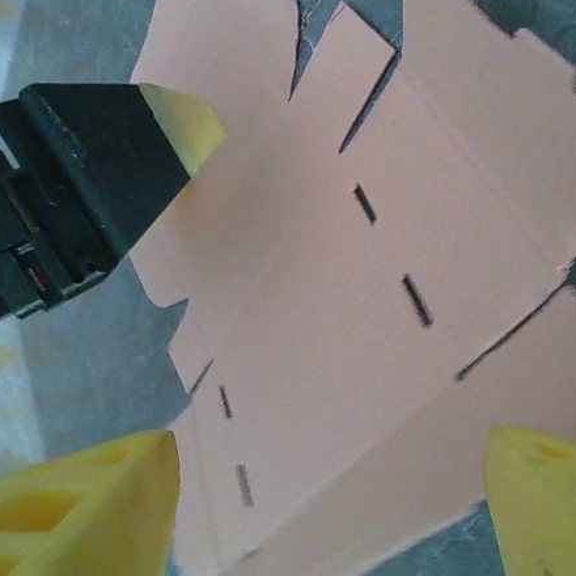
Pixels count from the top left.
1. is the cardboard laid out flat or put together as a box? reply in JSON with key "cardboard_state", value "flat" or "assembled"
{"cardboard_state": "flat"}
2. On which side, left or right, of the fingers is the slotted paper box at (401, 249)?
Right, no doubt.
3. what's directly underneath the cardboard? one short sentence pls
The cardboard is lying on a mottled grey-blue surface.
4. Determine if the end effector, advanced 0.07 metres along its pointing direction, would still be short of the slotted paper box at (401, 249). Return a boolean.
True
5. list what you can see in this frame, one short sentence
A flat pinkish-tan cardboard sheet with slots, a black device with a yellow tip, two yellow gripper fingers and a grey-blue surface.
